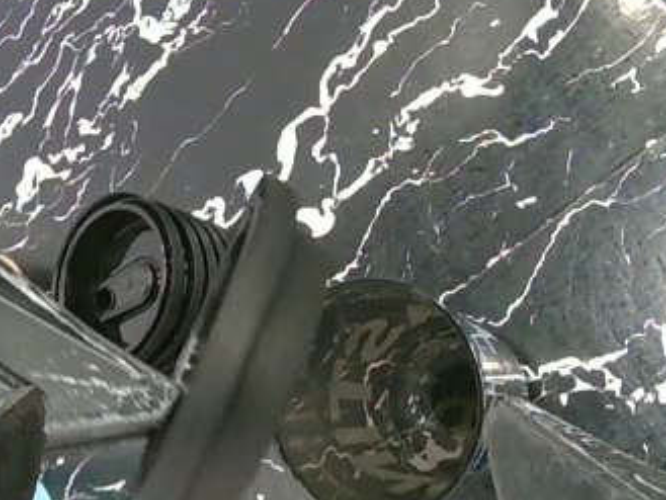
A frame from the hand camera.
Operator: In terms of depth, which comes first from the camera: the surface at (x=391, y=397) or the surface at (x=351, y=310)?
A) the surface at (x=351, y=310) B) the surface at (x=391, y=397)
Robot: A
Operator: I need to know which is nearer the camera, the surface at (x=634, y=1) or the surface at (x=5, y=494).
A) the surface at (x=634, y=1) B) the surface at (x=5, y=494)
Robot: B
Operator: Give me the range from the camera to the surface at (x=545, y=43).
A) 520 mm B) 367 mm
Robot: B
Operator: Please tell me the depth of the surface at (x=446, y=63) as seen from the camera.
A) 164 mm B) 253 mm C) 606 mm D) 392 mm
Robot: D
